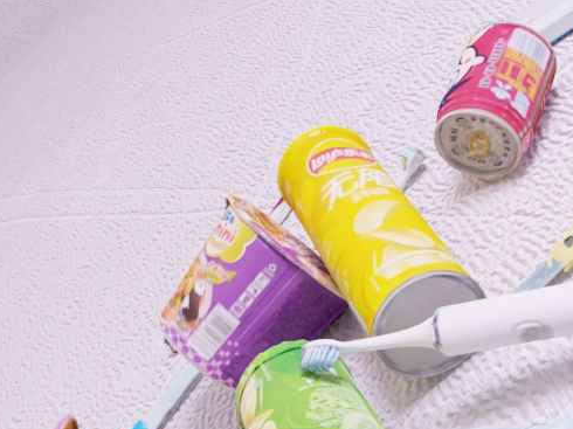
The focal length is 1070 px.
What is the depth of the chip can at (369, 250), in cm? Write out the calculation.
Opposite edges: (304, 132), (458, 366)
Actual size parallel to the image plane ≈ 17.6 cm
Size in pixels = √((458 - 304)² + (366 - 132)²) = 280 px
Distance from the camera = focal length · actual size / size in pixels = 1070 · 17.6 / 280 = 67.3 cm
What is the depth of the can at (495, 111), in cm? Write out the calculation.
Opposite edges: (525, 26), (466, 174)
Actual size parallel to the image plane ≈ 10.8 cm
Size in pixels = √((525 - 466)² + (174 - 26)²) = 159 px
Distance from the camera = focal length · actual size / size in pixels = 1070 · 10.8 / 159 = 72.7 cm
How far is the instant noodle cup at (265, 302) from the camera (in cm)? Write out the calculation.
Opposite edges: (299, 238), (201, 371)
Actual size parallel to the image plane ≈ 11.0 cm
Size in pixels = √((299 - 201)² + (371 - 238)²) = 165 px
Distance from the camera = focal length · actual size / size in pixels = 1070 · 11.0 / 165 = 71.3 cm
